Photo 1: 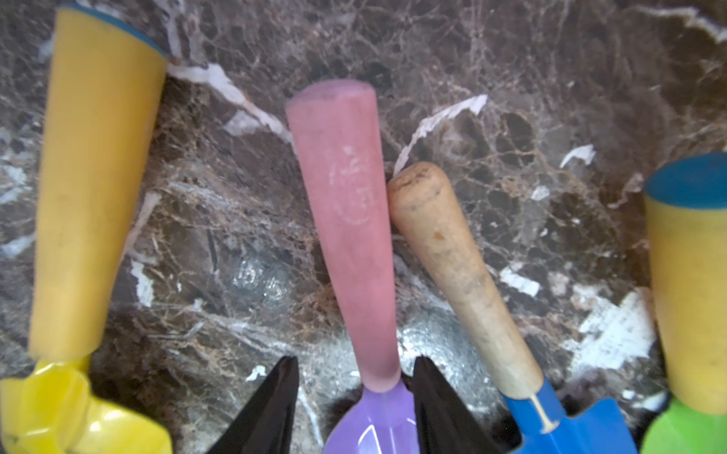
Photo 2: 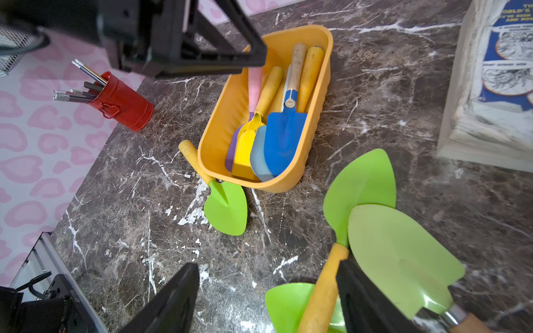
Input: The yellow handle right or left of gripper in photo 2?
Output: left
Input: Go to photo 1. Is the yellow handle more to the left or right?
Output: left
